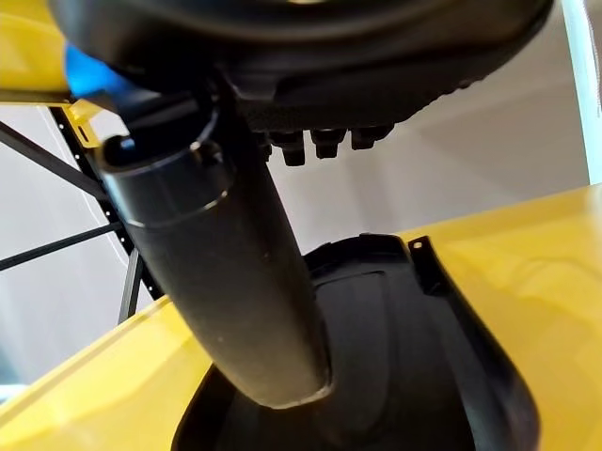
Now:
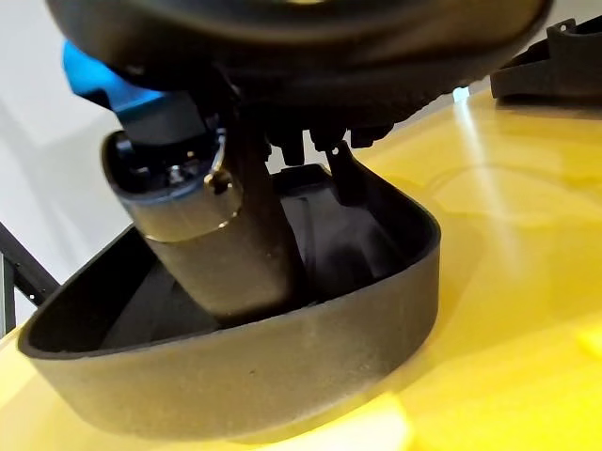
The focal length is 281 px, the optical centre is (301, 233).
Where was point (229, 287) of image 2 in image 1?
moved
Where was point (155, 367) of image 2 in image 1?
out of view
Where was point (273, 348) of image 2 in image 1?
out of view
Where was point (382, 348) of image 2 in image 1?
out of view
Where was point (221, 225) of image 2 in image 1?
moved
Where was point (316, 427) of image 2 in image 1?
out of view
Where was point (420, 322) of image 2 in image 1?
out of view
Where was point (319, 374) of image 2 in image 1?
out of view
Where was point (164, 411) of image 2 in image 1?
out of view
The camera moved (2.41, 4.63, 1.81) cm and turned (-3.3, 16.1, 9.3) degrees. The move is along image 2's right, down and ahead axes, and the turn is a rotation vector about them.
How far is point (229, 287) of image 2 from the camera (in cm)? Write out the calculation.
In image 1: it moved, so can't triangulate
Estimated depth ≈ 6.2 cm
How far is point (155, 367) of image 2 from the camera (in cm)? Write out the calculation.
In image 1: out of view, so can't triangulate
Estimated depth ≈ 6.2 cm
